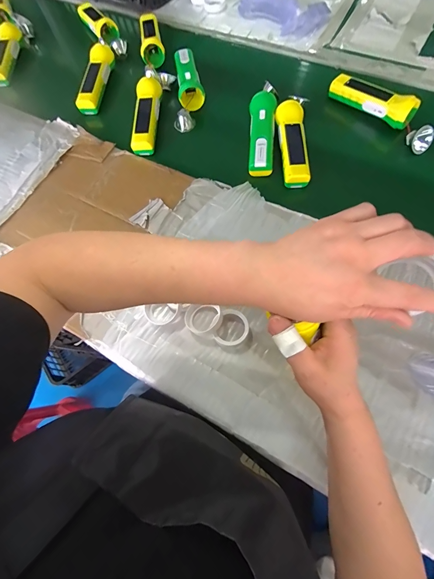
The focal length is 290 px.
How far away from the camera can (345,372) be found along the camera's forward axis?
0.268m

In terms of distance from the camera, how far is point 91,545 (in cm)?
16.5

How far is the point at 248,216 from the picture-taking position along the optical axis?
0.488 meters

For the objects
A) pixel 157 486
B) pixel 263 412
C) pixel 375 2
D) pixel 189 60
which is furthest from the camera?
pixel 375 2

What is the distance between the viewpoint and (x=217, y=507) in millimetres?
205

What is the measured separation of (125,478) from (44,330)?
134 mm

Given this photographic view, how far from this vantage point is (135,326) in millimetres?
429

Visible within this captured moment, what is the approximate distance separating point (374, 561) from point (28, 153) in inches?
31.28

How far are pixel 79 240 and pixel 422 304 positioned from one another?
0.278 m

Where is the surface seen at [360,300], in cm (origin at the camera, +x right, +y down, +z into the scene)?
(10.5, 0.8, 21.5)

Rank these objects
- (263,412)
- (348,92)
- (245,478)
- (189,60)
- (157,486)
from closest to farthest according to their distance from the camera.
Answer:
1. (157,486)
2. (245,478)
3. (263,412)
4. (348,92)
5. (189,60)

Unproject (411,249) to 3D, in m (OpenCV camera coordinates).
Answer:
(0.143, -0.029, 0.214)

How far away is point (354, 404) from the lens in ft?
0.891

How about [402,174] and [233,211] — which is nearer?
[233,211]

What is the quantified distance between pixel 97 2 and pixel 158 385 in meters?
1.054

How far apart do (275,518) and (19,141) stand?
2.482 feet

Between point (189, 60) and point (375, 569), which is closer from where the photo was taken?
point (375, 569)

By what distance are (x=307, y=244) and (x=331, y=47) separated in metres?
0.667

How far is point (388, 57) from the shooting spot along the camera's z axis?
62.5cm

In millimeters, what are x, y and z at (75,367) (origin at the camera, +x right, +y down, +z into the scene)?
(-581, 320, 1200)

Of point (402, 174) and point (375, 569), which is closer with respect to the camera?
point (375, 569)

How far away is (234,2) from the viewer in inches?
28.61

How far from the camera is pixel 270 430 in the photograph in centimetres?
37.1
